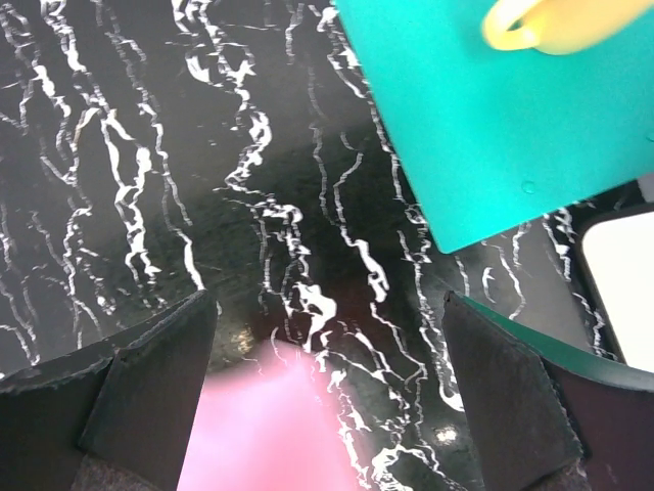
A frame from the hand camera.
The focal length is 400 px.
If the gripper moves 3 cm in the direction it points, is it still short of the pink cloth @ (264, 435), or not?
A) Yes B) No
B)

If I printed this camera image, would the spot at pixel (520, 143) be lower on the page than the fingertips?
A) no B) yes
A)

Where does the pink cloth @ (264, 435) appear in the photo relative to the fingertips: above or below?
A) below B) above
A)

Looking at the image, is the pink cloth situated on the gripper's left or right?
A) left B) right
A)

